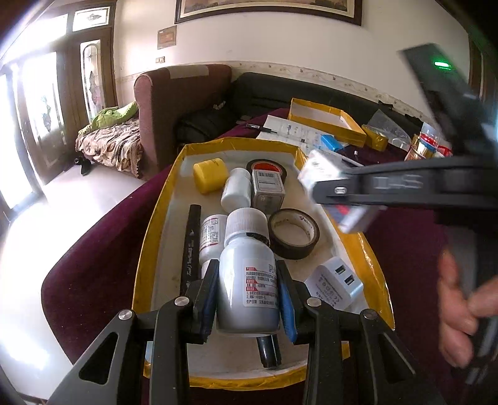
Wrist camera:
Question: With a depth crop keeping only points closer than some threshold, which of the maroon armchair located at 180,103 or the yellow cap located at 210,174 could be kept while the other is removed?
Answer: the yellow cap

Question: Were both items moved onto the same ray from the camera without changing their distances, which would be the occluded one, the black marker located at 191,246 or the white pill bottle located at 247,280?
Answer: the black marker

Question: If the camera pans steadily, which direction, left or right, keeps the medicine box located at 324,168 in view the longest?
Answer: right

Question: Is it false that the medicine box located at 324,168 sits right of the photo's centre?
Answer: no

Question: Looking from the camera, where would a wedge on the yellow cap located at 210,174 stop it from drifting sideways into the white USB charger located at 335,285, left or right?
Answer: right

